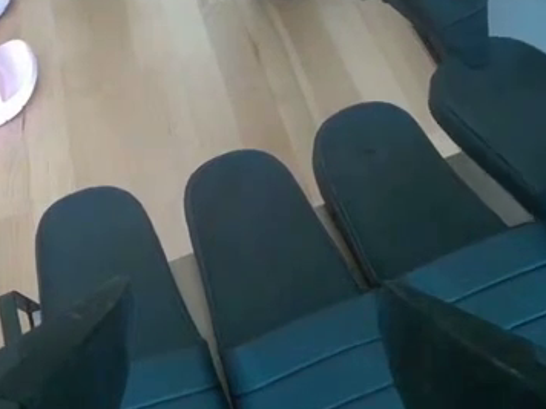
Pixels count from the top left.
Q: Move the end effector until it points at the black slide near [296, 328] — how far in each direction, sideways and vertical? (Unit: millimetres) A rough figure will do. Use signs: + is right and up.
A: +27, -72
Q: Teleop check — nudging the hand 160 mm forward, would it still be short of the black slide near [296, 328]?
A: No.
